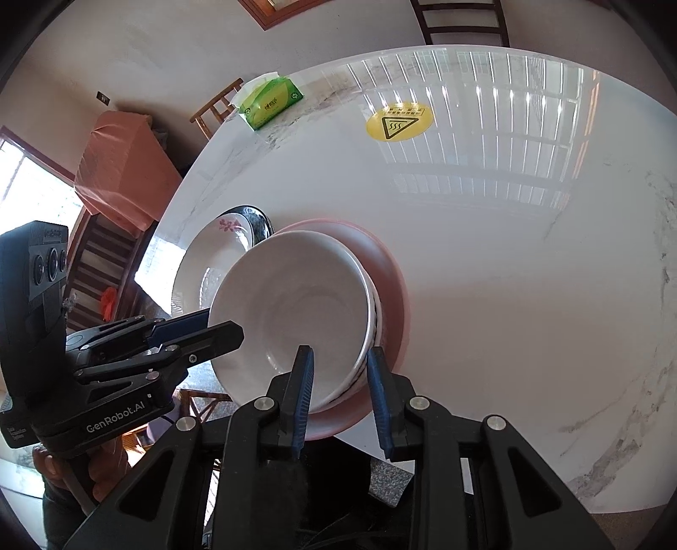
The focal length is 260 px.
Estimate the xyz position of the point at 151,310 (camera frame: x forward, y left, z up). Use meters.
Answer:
(1.771, 1.550, -0.187)

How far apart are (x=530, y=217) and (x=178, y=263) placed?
542 mm

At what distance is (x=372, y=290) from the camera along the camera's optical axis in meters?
0.147

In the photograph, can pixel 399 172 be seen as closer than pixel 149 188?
Yes

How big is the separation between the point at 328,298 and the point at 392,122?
0.281 m

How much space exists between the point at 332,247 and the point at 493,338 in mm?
142

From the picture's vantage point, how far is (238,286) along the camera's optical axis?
176mm

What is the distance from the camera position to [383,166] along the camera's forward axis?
280 millimetres

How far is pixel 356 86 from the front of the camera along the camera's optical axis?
0.381 meters

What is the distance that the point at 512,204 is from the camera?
0.648 ft

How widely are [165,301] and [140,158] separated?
1955mm

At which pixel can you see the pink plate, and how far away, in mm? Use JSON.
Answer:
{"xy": [392, 279], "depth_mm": 157}

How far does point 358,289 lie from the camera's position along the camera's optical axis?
160 mm

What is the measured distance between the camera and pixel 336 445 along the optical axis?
13.32 inches

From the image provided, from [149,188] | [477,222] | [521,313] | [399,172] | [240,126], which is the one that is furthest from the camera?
[149,188]

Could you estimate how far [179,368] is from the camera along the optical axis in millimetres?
115

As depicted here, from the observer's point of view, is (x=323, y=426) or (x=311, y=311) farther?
(x=311, y=311)

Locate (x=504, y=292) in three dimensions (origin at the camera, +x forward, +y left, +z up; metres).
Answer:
(0.181, -0.136, -0.004)
